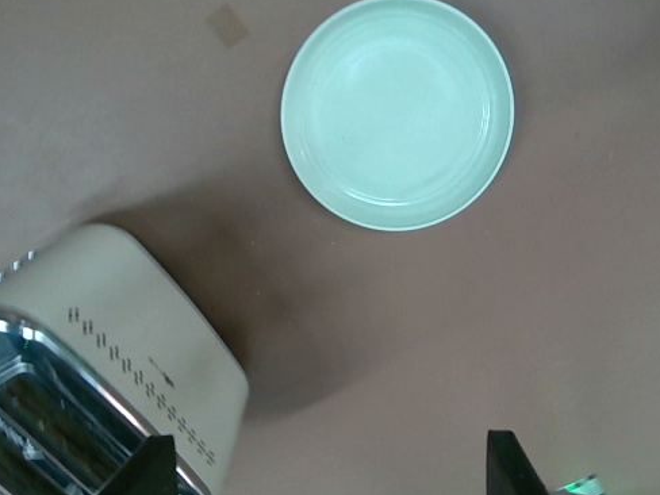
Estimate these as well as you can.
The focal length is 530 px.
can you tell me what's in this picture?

it's a view from above of an empty mint-green plate and part of a white toaster on a plain brownish surface, with dark gripper fingers at the bottom edge.

Please tell me whether the point at (65, 332) or the point at (522, 336) is farther from the camera. Return JSON.

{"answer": "point at (522, 336)"}

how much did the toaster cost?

i can't tell its price from the photo.

Estimate the distance between the camera and the empty mint-green plate at (399, 112). In mm, please. Return JSON.

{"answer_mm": 459}

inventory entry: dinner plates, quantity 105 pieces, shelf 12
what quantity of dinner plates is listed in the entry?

105 pieces

